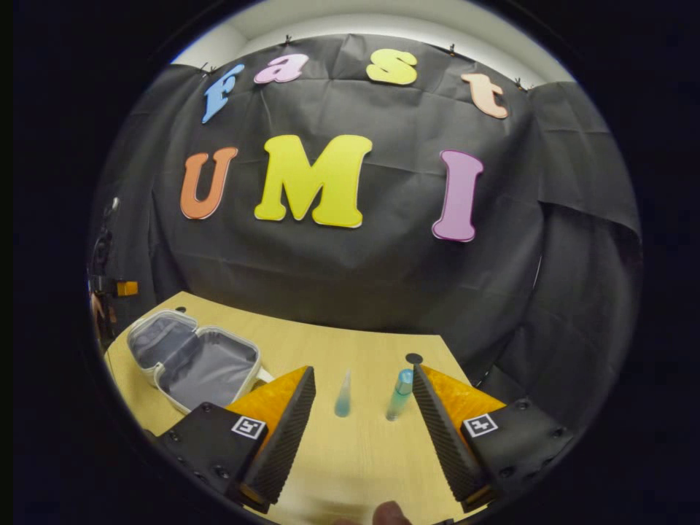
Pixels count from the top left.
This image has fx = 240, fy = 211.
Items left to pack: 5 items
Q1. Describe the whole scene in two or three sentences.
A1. A gripper with orange and black fingers reaches over a light wooden table holding an open case and two small bluish containers. Behind the table hangs a black cloth with large colourful letters on it. The view is round and curved, as if through a fisheye lens.

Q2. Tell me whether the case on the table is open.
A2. Yes, the case on the table is open.

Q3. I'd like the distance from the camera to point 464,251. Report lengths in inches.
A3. 28.5 in

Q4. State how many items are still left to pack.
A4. 5 items

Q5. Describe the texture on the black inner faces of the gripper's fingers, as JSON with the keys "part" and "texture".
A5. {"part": "inner faces of gripper fingers", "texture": "ridged"}

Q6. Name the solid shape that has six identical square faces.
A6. A cube

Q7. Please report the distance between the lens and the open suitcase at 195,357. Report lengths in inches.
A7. 17.8 in

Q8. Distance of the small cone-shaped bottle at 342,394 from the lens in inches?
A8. 15.3 in

